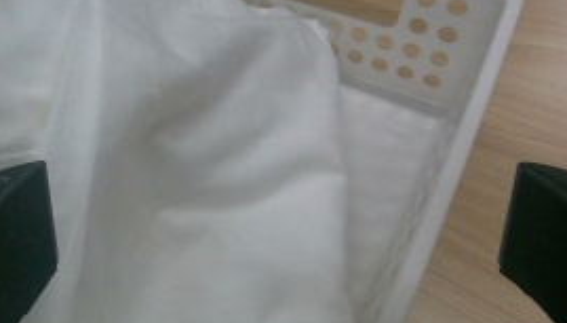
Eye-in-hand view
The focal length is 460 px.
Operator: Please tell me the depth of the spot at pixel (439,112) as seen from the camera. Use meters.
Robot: 0.244 m
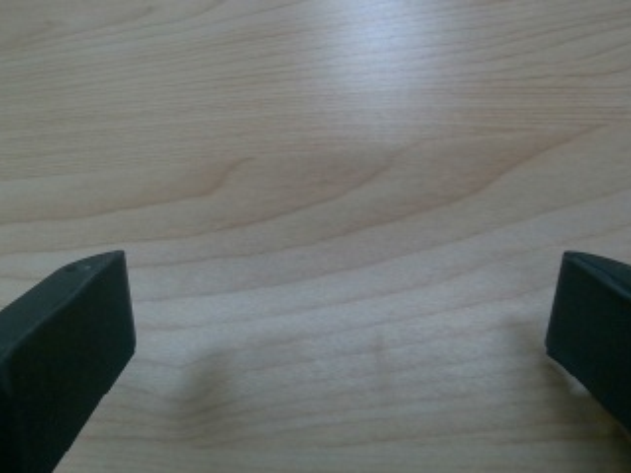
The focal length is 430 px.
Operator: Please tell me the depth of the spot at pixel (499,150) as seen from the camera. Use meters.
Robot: 0.131 m
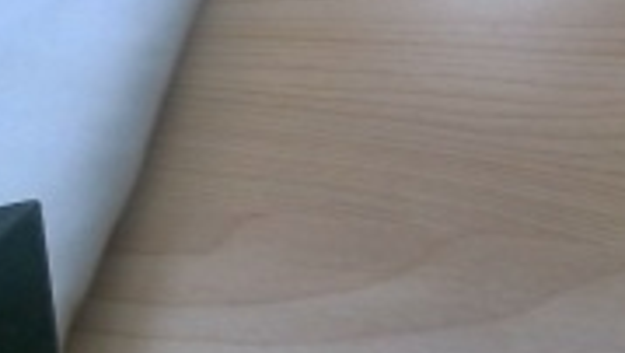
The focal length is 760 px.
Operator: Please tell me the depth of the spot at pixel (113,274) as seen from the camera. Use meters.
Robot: 0.197 m
